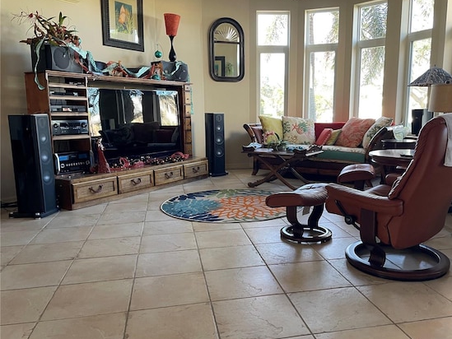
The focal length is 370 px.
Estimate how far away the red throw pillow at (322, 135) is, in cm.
603.1
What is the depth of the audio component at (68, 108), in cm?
407.4
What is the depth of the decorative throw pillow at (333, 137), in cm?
596.1
